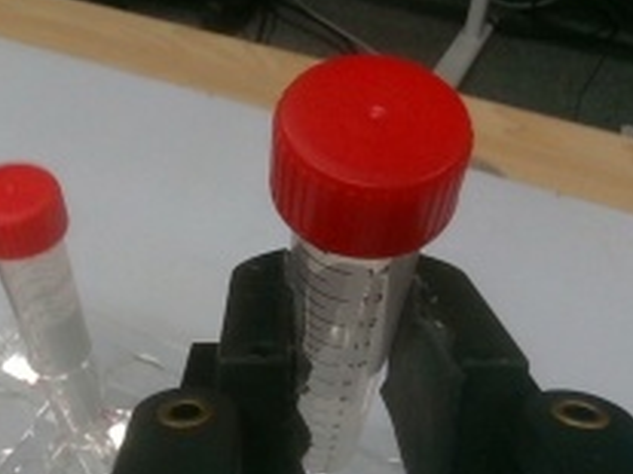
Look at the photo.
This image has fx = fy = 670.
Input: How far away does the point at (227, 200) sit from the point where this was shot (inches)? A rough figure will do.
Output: 13 inches
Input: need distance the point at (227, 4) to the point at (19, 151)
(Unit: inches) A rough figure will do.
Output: 51 inches
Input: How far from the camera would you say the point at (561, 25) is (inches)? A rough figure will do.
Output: 71 inches
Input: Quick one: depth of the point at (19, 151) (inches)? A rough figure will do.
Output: 14 inches
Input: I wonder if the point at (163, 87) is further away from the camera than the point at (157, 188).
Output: Yes
